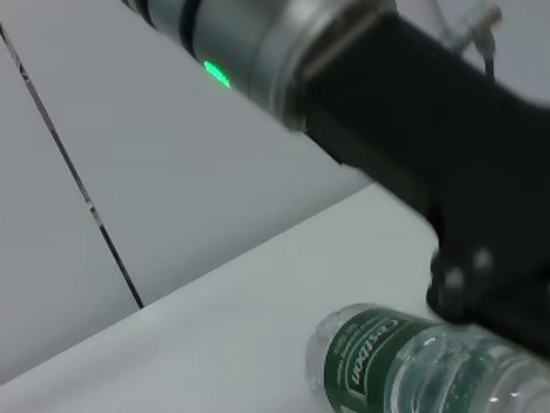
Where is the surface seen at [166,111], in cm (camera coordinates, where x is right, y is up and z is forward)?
(-9.3, 8.1, 86.3)

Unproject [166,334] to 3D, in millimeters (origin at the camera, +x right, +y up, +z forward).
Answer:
(-82, -97, 763)

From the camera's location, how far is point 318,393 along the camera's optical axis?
48.6cm

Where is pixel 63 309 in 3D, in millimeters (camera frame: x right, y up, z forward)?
(-177, -87, 847)

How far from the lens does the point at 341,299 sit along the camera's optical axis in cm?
68.2

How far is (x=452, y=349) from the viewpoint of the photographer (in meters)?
0.416

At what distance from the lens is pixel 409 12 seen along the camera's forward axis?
0.917 metres

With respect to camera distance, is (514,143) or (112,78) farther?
(112,78)

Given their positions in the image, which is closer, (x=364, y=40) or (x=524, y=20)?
(x=364, y=40)

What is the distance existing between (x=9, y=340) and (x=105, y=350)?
97 millimetres

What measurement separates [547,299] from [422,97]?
72 millimetres

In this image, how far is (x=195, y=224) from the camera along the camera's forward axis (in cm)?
88.4

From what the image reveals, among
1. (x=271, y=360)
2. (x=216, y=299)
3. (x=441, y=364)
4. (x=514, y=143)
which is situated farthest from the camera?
(x=216, y=299)

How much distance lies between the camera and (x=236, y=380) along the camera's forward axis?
625mm

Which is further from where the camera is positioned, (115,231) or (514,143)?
(115,231)

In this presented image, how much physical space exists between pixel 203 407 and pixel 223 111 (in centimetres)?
33.8

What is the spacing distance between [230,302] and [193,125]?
7.13 inches

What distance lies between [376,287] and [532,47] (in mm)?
275

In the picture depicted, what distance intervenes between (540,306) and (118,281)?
619mm

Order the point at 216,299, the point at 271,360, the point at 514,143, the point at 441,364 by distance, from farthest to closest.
the point at 216,299 → the point at 271,360 → the point at 441,364 → the point at 514,143

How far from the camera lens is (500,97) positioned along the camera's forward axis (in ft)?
1.009

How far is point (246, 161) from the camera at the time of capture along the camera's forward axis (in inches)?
35.11

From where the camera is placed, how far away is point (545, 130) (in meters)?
0.302
